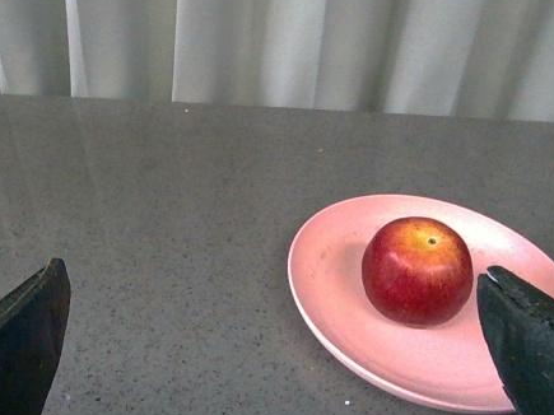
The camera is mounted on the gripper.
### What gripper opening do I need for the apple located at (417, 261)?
7.7 cm

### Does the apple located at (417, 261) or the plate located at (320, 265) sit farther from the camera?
the plate

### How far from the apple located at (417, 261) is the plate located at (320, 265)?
9.6 cm

